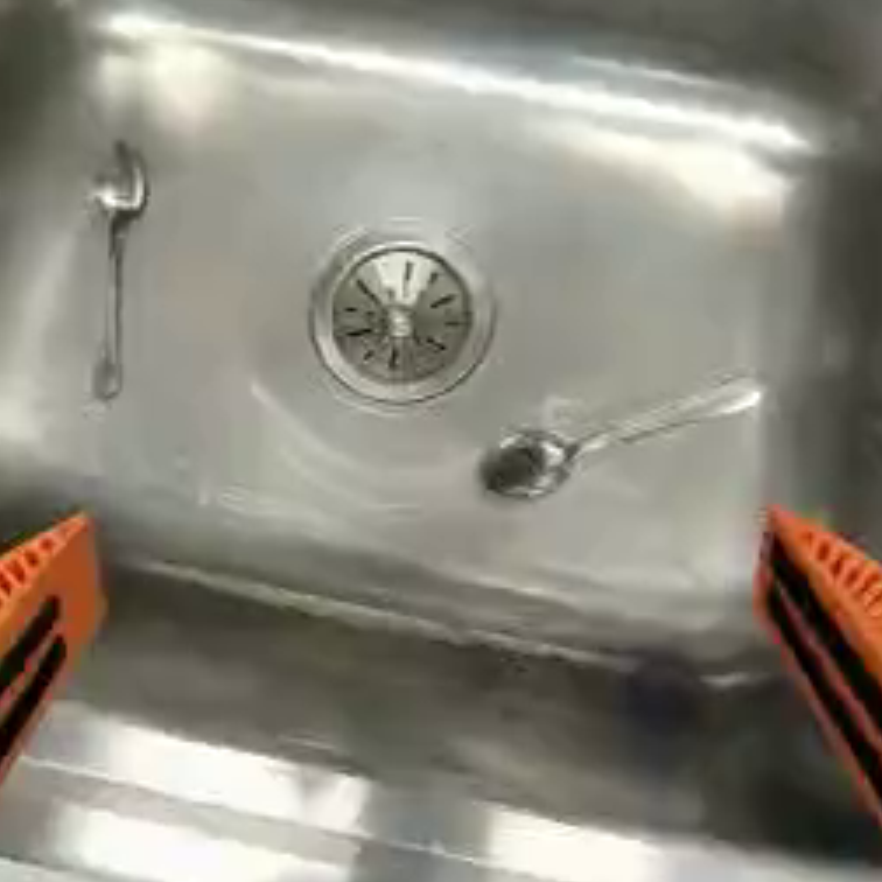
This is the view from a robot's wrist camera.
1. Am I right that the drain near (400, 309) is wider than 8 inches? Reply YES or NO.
NO.
